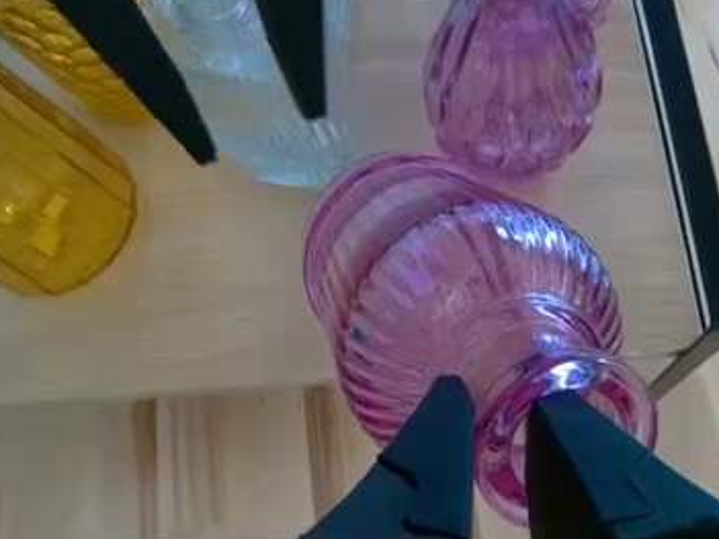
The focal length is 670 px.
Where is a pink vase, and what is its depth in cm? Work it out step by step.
Location: (459, 287)
Endpoints: (348, 399), (591, 250)
Span in pixels = √((591 - 348)² + (399 - 250)²) = 285 px
Physical span ≈ 5.8 cm
Depth = focal length · physical span / span in pixels = 670 · 5.8 / 285 = 13.6 cm
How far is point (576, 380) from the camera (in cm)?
10.2
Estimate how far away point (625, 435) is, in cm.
8.1
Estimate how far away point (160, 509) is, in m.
0.37
